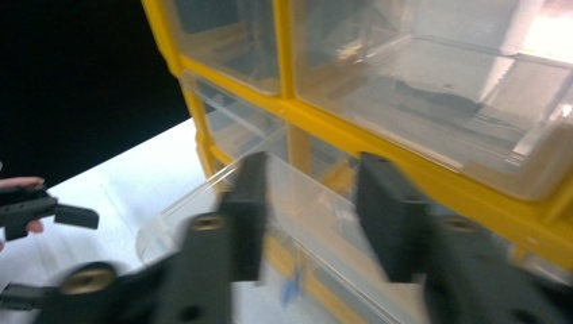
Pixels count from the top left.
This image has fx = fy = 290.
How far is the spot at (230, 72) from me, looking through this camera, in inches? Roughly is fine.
8
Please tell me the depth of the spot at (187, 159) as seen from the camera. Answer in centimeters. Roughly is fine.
47
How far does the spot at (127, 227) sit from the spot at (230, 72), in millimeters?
286
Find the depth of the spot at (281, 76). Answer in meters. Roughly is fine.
0.15
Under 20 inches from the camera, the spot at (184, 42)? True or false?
true
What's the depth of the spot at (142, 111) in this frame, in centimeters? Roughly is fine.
110
